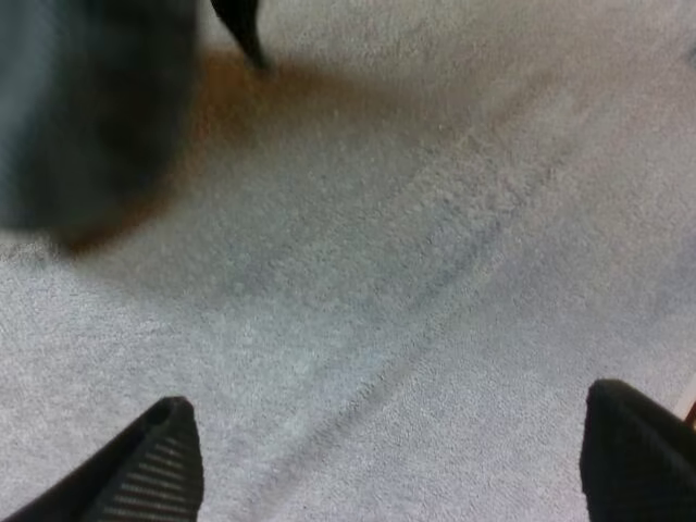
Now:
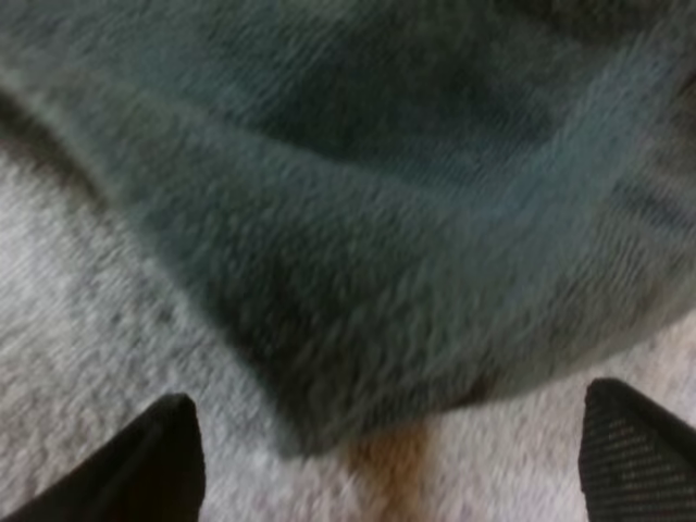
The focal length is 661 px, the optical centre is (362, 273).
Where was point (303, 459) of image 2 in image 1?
[260, 285]
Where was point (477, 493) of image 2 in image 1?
[336, 299]
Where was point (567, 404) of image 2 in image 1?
[382, 266]
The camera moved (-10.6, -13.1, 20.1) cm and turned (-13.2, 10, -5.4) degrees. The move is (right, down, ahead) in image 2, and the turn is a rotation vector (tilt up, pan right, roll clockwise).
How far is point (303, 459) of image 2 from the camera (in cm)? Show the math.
Same point in image 1: (260, 285)
Lens distortion: small
With the camera's turn undone = (260, 285) rotated by (13.2, -10, 5.4) degrees = (140, 111)
Parallax in y = 111 - 459 = -348 px
Pixels from centre = 111 - 273 = -162 px
Depth = (focal length * move down - pixels from centre * move ahead) / parallax = (661 * (-13.1) - (-162) * 20.1) / (-348) = (-8659.1 - (-3256.2)) / (-348) = -5402.9 / (-348) = 15.5 cm
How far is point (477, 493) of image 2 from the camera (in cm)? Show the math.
Same point in image 1: (336, 299)
Lens distortion: small
With the camera's turn undone = (336, 299) rotated by (13.2, -10, 5.4) degrees = (221, 135)
Parallax in y = 135 - 493 = -358 px
Pixels from centre = 135 - 273 = -138 px
Depth = (focal length * move down - pixels from centre * move ahead) / parallax = (661 * (-13.1) - (-138) * 20.1) / (-358) = (-8659.1 - (-2773.8)) / (-358) = -5885.3 / (-358) = 16.4 cm
